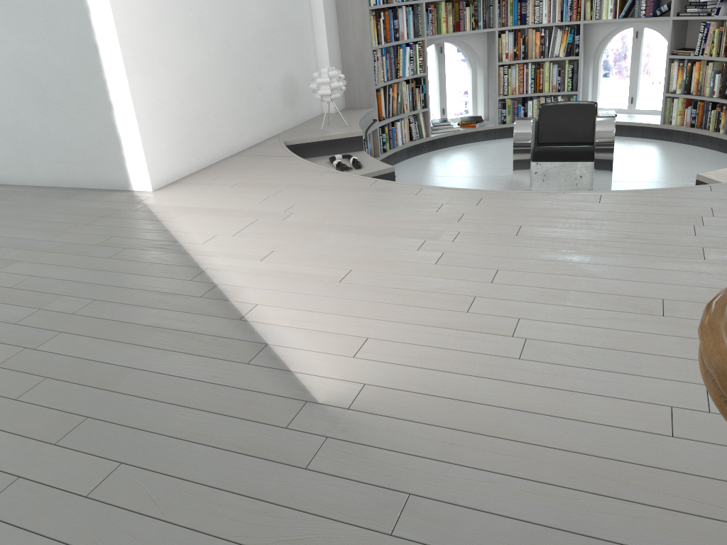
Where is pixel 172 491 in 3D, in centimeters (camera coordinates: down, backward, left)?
(60, -160, 49)

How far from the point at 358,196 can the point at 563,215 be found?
1.19m

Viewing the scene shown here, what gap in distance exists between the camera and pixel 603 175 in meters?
5.31

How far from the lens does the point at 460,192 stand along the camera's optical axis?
3.64 m

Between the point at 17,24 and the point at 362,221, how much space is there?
2755mm

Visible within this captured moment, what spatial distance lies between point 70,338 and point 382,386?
127 centimetres

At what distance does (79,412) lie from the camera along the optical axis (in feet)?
6.41

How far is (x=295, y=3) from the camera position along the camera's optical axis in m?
5.77

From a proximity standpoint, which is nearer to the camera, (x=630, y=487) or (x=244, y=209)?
(x=630, y=487)

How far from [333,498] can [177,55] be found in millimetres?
3676

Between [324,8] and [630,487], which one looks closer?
[630,487]

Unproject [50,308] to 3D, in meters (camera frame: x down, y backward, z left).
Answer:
(0.23, -2.68, 1.33)

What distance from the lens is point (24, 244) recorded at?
11.4 feet

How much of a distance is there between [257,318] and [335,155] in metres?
3.08

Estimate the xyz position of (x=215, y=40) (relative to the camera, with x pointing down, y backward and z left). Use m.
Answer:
(-1.61, -4.75, 1.12)

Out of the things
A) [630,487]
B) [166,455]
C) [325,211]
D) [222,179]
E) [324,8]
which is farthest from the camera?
[324,8]

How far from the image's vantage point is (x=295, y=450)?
1700 millimetres

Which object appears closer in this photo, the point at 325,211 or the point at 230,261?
the point at 230,261

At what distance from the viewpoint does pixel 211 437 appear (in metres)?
1.78

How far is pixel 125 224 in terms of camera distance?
11.9ft

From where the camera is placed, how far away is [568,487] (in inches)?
58.8

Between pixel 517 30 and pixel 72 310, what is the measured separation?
6.13 meters

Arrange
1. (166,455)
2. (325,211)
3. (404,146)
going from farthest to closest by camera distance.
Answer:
(404,146), (325,211), (166,455)
